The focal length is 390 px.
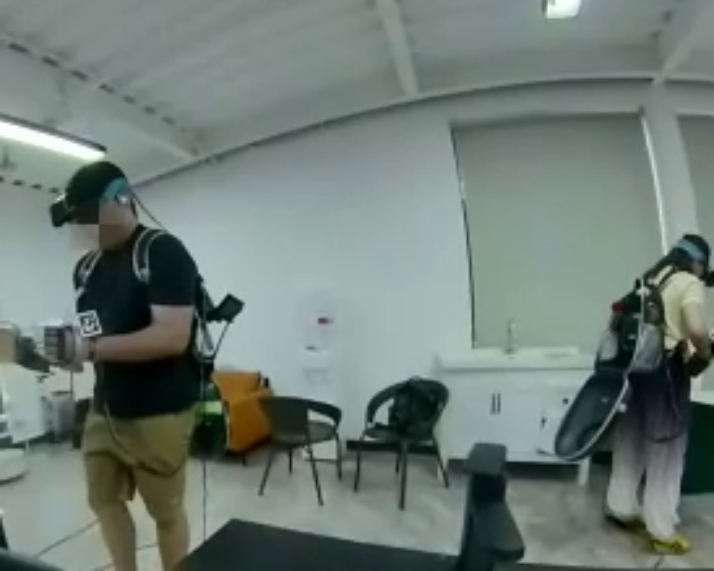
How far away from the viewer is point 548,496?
2256 mm

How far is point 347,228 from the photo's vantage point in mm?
3279

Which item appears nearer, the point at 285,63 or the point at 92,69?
the point at 92,69

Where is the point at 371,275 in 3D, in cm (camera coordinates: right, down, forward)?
(11.3, -8.2, 322.5)

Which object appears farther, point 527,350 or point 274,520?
point 527,350

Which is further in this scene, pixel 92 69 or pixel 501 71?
pixel 501 71

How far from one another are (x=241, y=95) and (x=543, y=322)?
279.5 cm

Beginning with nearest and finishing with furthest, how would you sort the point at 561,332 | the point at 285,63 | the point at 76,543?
the point at 76,543 < the point at 285,63 < the point at 561,332

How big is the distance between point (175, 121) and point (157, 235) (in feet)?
8.255

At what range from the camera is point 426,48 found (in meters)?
2.792

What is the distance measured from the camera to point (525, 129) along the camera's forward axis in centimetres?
320.6

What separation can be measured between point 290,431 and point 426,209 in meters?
1.942

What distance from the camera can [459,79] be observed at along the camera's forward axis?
2.991 m

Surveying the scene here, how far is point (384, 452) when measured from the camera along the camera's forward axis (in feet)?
10.180

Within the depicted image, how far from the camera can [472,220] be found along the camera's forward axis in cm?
321.7

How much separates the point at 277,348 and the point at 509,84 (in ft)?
9.144

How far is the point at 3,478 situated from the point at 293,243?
119.95 inches

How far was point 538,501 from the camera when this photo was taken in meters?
2.190

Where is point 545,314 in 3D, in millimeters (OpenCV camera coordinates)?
(1419, 168, 3089)

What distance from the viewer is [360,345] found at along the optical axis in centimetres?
318.8

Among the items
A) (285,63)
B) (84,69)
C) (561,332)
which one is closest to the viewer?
(84,69)

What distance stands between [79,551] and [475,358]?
2.643m

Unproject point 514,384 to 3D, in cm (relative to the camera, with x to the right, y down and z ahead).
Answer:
(100.3, 57.0, 251.9)
